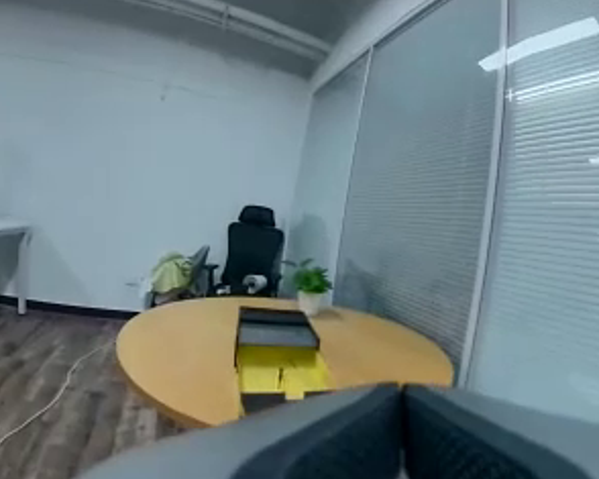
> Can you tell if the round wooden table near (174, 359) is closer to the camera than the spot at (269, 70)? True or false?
true
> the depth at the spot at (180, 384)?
0.61 m
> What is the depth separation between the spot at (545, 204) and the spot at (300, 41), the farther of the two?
1.88 m
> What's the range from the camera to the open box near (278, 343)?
0.75 m
